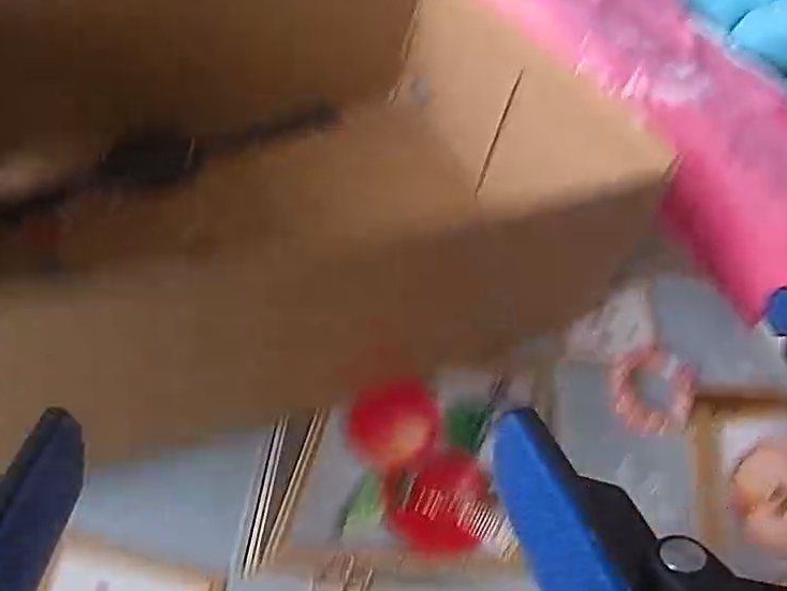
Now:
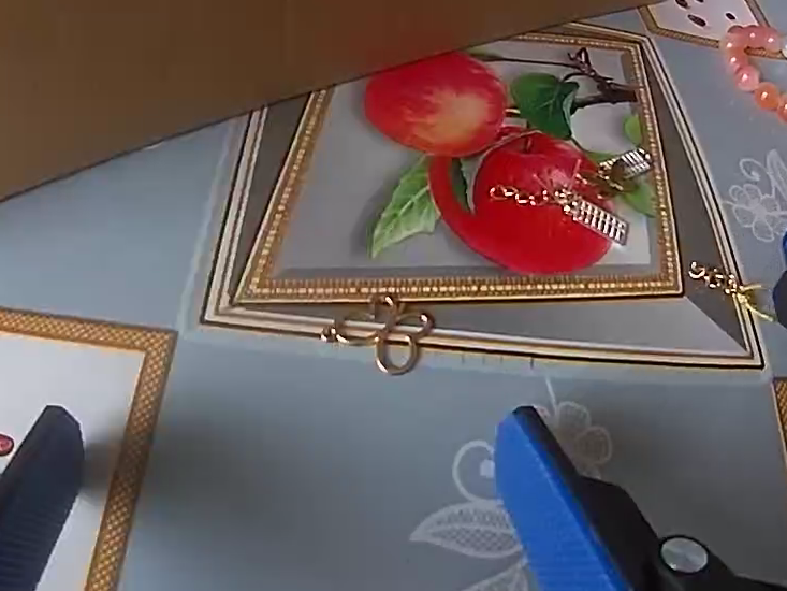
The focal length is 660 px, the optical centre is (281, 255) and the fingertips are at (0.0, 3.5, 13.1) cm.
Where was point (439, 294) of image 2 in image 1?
[378, 565]
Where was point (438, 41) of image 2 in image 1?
[411, 365]
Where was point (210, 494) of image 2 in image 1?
out of view
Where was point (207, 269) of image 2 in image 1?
[246, 538]
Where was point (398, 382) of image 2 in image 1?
out of view
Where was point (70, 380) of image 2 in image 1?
out of view
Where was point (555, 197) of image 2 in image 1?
[460, 500]
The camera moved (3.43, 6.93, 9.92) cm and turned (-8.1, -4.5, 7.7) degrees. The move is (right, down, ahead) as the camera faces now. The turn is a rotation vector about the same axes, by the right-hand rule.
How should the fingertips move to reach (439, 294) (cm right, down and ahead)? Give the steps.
Match in image 1: (378, 565)
Lens distortion: too large to triangulate
Depth by eye: about 14.2 cm
Right of the camera = (x - centre x) * depth / focal length = (439 - 281) * 14.2 / 660 = 3.4 cm
Down from the camera = (y - centre y) * depth / focal length = (294 - 255) * 14.2 / 660 = 0.8 cm
From the fingertips = (right, down, depth) - fingertips = (3.4, 0.8, 14.2) - (0.0, 3.5, 13.1) = (3.4, -2.7, 1.1) cm
Between the fingers? no
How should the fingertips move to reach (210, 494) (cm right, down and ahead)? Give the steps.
Match in image 1: out of view, so can't triangulate
Depth by eye: about 11.6 cm
Right of the camera: about -1.3 cm
Down from the camera: about 4.4 cm
From the fingertips = (right, down, depth) - fingertips = (-1.3, 4.4, 11.6) - (0.0, 3.5, 13.1) = (-1.3, 0.9, -1.5) cm
Between the fingers? yes
